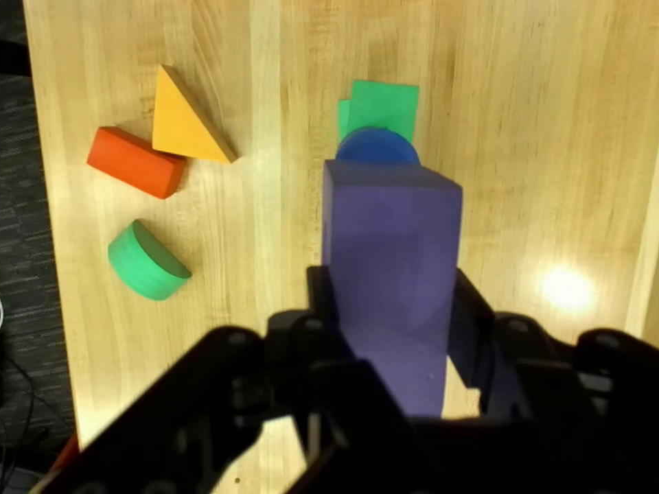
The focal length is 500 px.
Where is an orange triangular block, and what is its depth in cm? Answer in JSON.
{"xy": [185, 136], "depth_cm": 44.4}
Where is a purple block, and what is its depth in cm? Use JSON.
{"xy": [393, 204], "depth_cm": 15.2}
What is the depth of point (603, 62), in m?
0.457
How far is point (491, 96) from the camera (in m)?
0.465
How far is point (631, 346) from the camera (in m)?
0.115
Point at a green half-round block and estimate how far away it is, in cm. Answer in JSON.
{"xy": [146, 265], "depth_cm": 47.4}
